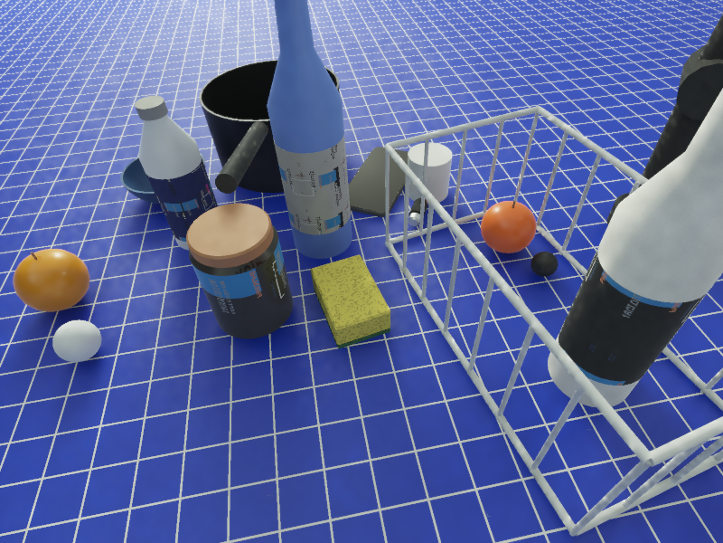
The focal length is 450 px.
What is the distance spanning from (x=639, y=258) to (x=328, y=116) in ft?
0.969

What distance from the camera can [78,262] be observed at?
20.20 inches

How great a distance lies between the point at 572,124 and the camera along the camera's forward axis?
0.769 meters

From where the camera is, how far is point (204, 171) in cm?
54.3

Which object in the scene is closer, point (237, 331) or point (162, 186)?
point (237, 331)

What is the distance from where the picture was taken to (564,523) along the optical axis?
1.144 feet

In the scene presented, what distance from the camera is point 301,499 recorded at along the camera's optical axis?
0.374m

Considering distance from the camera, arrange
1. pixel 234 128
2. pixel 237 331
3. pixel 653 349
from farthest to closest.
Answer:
pixel 234 128, pixel 237 331, pixel 653 349

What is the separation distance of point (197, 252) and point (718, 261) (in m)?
0.389

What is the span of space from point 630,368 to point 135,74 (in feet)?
3.530

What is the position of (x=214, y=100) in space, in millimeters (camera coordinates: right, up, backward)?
(-224, 260, -692)

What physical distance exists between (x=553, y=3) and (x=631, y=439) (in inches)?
51.10

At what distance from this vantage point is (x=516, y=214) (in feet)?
1.716

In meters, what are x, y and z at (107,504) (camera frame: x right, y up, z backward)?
(-0.211, -0.193, -0.377)

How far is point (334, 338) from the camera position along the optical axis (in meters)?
0.472

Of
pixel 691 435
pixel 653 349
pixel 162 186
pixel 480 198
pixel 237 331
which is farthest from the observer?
pixel 480 198

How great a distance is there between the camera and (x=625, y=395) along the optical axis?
1.337ft

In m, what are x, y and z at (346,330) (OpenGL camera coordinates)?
(-0.015, -0.059, -0.456)

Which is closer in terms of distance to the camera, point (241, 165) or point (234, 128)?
point (241, 165)

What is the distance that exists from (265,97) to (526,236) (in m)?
0.490

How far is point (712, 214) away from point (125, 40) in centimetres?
131.0

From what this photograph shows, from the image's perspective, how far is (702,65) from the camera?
420 mm
